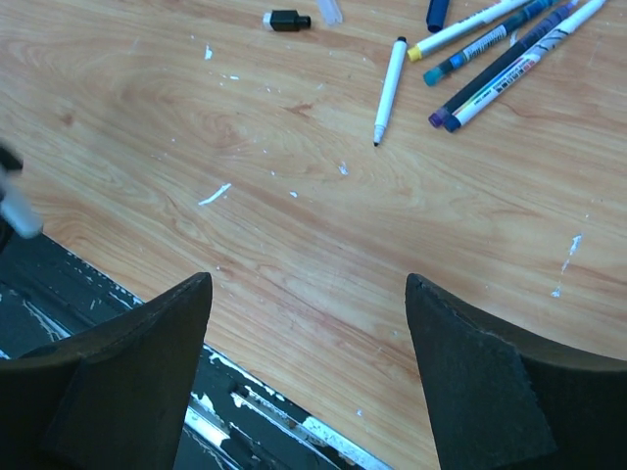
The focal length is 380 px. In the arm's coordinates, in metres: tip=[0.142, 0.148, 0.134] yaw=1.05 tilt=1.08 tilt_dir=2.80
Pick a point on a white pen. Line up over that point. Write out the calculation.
White pen: at (397, 58)
Going straight down, the gripper lands at: (357, 291)
Error right in the image ≈ 0.035 m
Error up in the image ≈ 0.170 m
Image right, in the arm's axes = (cos(yaw), sin(yaw)) = (cos(1.05), sin(1.05)) = (0.498, 0.867)
Image up, in the arm's axes = (-sin(yaw), cos(yaw)) = (-0.867, 0.498)
Move = error right × image right + error up × image up = 0.035 × (0.498, 0.867) + 0.170 × (-0.867, 0.498) = (-0.130, 0.115) m
New position = tip + move = (0.142, 0.148) + (-0.130, 0.115) = (0.012, 0.263) m
Distance to move = √((-0.130)² + 0.115²) = 0.174 m
Lined up already (within 0.02 m)? 0.174 ≥ 0.02, so no
